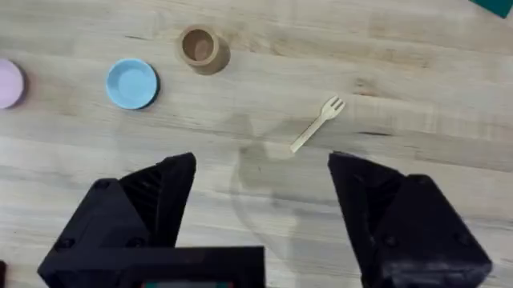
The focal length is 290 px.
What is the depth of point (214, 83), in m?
0.461
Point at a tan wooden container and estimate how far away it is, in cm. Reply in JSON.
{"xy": [199, 48], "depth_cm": 43.3}
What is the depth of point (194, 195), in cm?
46.2
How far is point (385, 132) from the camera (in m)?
0.462
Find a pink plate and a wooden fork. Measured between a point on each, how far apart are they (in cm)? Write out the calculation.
Pink plate: at (7, 82), depth ≈ 45.3 cm
Wooden fork: at (319, 124), depth ≈ 45.7 cm
Difference across the image ≈ 48.8 cm
Depth difference = 45.7 - 45.3 = 0.4 cm
Straight-line distance = √(difference across the image² + depth difference²) = √(48.8² + 0.4²) = 48.8 cm
